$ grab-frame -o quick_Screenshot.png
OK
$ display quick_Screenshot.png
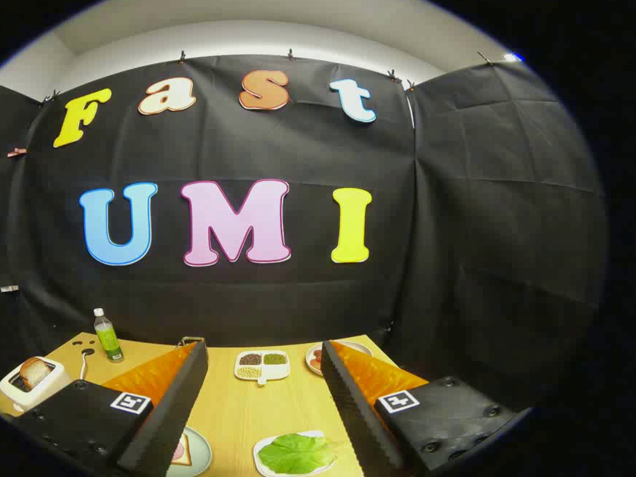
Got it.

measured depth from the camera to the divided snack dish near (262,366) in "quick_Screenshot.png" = 0.580 m.
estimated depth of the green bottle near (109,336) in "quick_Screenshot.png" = 0.445 m.
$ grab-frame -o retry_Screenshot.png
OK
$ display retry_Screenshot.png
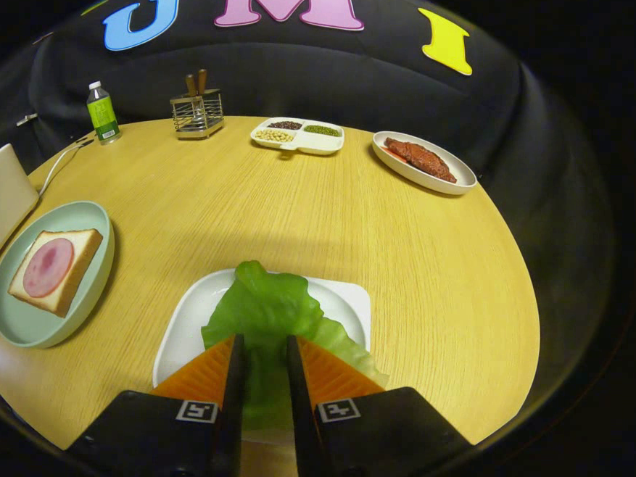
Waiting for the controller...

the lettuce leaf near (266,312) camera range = 0.150 m.
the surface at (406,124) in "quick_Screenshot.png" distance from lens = 0.998 m.
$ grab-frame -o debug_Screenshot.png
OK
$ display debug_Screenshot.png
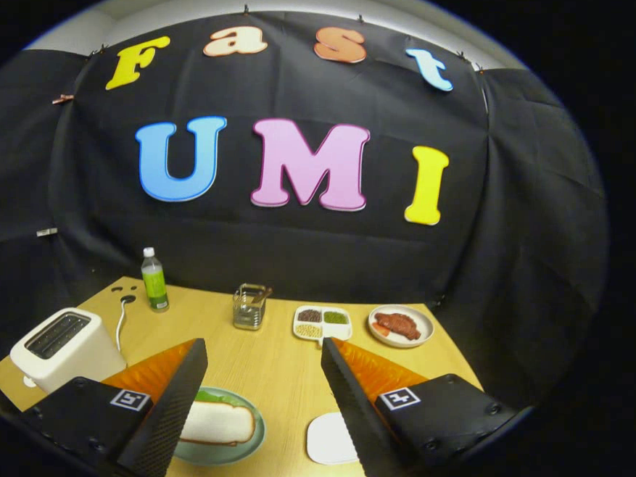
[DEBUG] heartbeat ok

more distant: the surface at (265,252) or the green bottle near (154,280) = The surface at (265,252).
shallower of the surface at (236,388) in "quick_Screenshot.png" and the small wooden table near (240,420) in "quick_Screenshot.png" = The small wooden table near (240,420) in "quick_Screenshot.png".
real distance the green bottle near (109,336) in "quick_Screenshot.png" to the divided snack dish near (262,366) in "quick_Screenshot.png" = 0.492 m.
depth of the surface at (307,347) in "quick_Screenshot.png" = 0.754 m.
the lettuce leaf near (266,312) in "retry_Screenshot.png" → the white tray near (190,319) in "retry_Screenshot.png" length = 0.060 m.
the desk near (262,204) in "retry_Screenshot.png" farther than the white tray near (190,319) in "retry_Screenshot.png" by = 0.119 m.
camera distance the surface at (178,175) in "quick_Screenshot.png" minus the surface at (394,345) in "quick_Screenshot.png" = -0.293 m.
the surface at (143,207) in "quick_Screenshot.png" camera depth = 0.648 m.
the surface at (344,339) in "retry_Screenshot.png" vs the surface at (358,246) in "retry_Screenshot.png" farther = The surface at (358,246) in "retry_Screenshot.png".
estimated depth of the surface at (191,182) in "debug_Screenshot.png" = 0.666 m.
